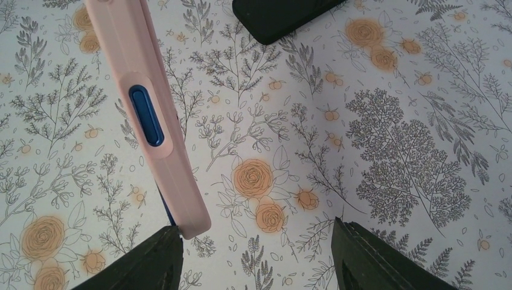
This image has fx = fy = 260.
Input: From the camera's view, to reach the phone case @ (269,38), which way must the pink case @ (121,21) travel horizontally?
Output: right
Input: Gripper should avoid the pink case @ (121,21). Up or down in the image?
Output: down
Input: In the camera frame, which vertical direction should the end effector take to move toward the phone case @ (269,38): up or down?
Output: up
